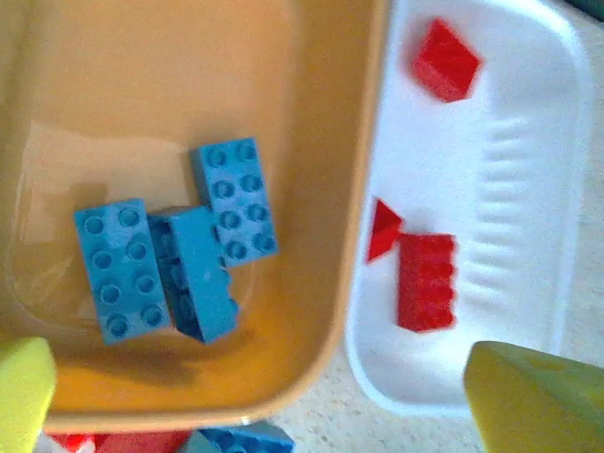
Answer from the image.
The vertical direction in the picture that takes the blue brick located at [113, 230] to the yellow tub located at [123, 56] is up.
Best lateral move for the gripper to line up with the yellow tub located at [123, 56]: left.
With respect to the blue brick located at [113, 230], the fingertips show up on the right side of the frame.
